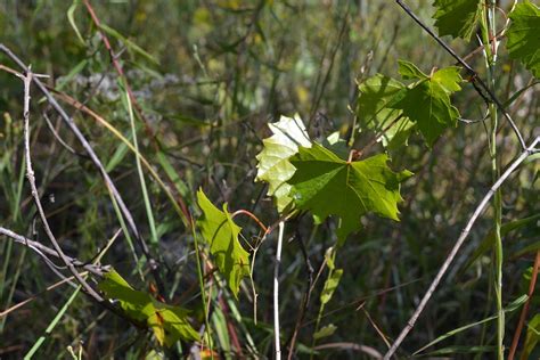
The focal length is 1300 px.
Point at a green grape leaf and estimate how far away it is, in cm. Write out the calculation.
Position in the image: (344, 187)
Edge pixels: (293, 177), (401, 198)
Size in pixels = √((401 - 293)² + (198 - 177)²) = 110 px
True size ≈ 7.5 cm
Depth = focal length × true size / size in pixels = 1300 × 7.5 / 110 = 88.6 cm
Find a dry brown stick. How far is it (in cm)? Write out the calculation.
Position in the image: (39, 201)
Edge pixels: (27, 68), (93, 299)
Size in pixels = √((93 - 27)² + (299 - 68)²) = 240 px
True size ≈ 17.1 cm
Depth = focal length × true size / size in pixels = 1300 × 17.1 / 240 = 92.6 cm
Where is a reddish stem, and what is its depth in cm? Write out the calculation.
Position in the image: (253, 218)
Edge pixels: (237, 210), (270, 230)
Size in pixels = √((270 - 237)² + (230 - 210)²) = 39 px
True size ≈ 2.7 cm
Depth = focal length × true size / size in pixels = 1300 × 2.7 / 39 = 90.0 cm
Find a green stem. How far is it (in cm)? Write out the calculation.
Position in the image: (202, 287)
Edge pixels: (191, 219), (212, 358)
Size in pixels = √((212 - 191)² + (358 - 219)²) = 141 px
True size ≈ 9.9 cm
Depth = focal length × true size / size in pixels = 1300 × 9.9 / 141 = 91.3 cm
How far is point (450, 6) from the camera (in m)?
0.910
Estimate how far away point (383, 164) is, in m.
0.872
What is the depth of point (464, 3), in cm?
90.5
